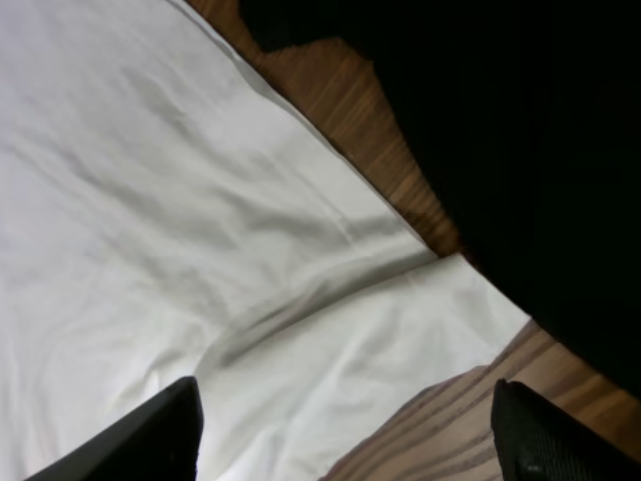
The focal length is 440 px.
**Question:** Is point (x=31, y=459) more remote from the camera than point (x=105, y=142)? (yes/no)
**Answer:** yes

**Question:** So how far away from us is point (x=363, y=171) in this picture?
**Answer:** 8 inches

**Question:** Looking at this photo, is point (x=21, y=332) farther from the camera than point (x=313, y=243)? (yes/no)
**Answer:** yes

**Question:** Would you say point (x=95, y=37) sits under 20 inches away from the camera? (yes/no)
**Answer:** yes

**Question:** Let me know whether point (x=39, y=306) is farther from the camera than 25 inches. (yes/no)
**Answer:** no

**Question:** How far apart, point to point, are point (x=363, y=171) and point (x=313, y=243)?
**Answer:** 2 inches

